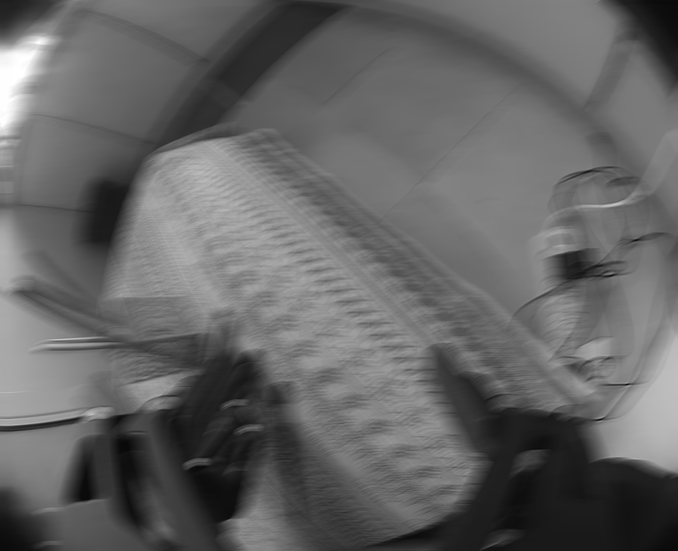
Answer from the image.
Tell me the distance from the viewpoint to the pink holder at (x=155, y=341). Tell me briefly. The depth of the pink holder at (x=155, y=341) is 20.8 cm.
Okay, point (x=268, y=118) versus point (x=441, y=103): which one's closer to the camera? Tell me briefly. Of point (x=268, y=118) and point (x=441, y=103), the one in front from the camera's view is point (x=441, y=103).
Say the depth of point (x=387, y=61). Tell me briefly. The depth of point (x=387, y=61) is 42.9 cm.
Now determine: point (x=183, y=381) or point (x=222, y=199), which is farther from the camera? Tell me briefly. In this photo, of point (x=183, y=381) and point (x=222, y=199), the more distant one is point (x=183, y=381).
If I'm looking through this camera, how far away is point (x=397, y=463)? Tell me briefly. Point (x=397, y=463) appears at a camera distance of 16.4 cm.
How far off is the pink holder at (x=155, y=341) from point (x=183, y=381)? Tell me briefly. The straight-line distance between point (x=183, y=381) and the pink holder at (x=155, y=341) is 12.1 cm.
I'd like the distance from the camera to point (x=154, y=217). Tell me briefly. The camera is separated from point (x=154, y=217) by 33.2 cm.
